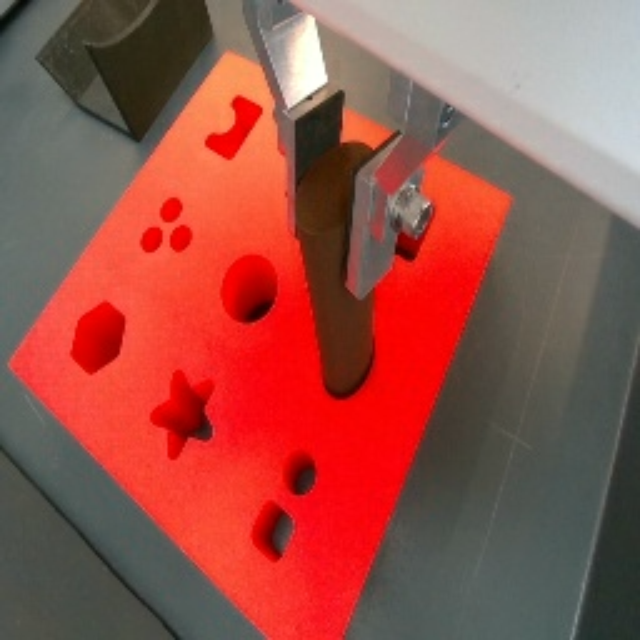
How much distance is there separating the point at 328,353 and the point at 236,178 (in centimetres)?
13.2

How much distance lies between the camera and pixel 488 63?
0.064 m

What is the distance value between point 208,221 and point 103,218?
0.135 m

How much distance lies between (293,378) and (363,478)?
54 millimetres

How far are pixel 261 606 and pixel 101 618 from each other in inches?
3.82

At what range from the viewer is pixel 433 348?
0.213 metres

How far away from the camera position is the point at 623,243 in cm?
27.5

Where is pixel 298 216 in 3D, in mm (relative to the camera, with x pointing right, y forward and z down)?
(-5, 130, -26)

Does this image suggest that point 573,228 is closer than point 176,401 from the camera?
No

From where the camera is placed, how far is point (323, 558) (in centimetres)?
18.5

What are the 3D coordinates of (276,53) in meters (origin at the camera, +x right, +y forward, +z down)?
(-0.011, 0.116, -0.060)

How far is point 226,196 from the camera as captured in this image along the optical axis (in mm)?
261

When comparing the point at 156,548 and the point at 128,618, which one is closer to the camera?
the point at 128,618

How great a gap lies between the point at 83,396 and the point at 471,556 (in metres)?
0.234

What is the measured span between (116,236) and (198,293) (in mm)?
71

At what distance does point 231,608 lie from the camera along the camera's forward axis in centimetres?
22.6

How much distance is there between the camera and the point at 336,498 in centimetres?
19.3

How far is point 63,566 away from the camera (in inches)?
8.74

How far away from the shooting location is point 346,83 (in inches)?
13.90

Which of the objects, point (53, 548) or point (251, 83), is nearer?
point (53, 548)

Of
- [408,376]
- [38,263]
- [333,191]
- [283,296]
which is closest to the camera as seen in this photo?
[333,191]

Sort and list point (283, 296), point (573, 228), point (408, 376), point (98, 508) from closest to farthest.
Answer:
1. point (408, 376)
2. point (283, 296)
3. point (98, 508)
4. point (573, 228)

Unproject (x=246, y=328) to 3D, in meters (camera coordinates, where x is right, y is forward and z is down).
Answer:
(-0.039, 0.228, 0.003)
